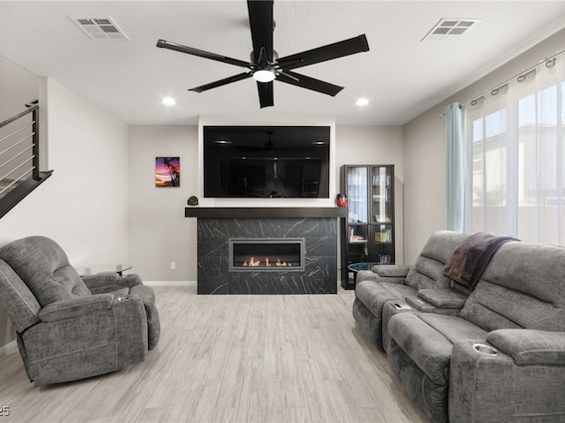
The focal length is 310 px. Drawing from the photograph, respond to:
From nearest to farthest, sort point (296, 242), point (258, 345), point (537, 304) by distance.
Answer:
point (537, 304) < point (258, 345) < point (296, 242)

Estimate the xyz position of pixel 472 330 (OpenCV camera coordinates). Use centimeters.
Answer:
(130, 81, 217)

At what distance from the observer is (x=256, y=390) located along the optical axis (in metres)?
2.18

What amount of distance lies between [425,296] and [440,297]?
108 millimetres

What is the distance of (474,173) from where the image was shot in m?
3.47

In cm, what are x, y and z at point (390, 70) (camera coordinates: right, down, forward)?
(109, -143, 322)

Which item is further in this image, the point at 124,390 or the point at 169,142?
the point at 169,142

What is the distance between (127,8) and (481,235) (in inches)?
129

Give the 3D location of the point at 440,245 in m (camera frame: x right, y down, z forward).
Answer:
(1.58, 0.35, 3.20)

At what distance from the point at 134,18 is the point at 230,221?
2.93 metres

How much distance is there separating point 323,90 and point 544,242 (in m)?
2.14

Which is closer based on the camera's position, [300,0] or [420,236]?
[300,0]

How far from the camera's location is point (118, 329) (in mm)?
2289

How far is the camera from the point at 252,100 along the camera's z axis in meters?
4.09

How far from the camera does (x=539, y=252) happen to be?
2.08m

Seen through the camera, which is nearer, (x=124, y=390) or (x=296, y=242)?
(x=124, y=390)

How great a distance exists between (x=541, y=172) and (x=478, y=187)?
0.86 m

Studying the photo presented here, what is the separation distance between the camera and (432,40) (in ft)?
8.62

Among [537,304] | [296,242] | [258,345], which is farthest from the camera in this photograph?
[296,242]

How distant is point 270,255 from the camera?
4914mm

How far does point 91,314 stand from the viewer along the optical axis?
222cm

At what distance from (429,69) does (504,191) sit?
1.40 meters

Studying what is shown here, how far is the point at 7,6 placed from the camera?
2089 mm
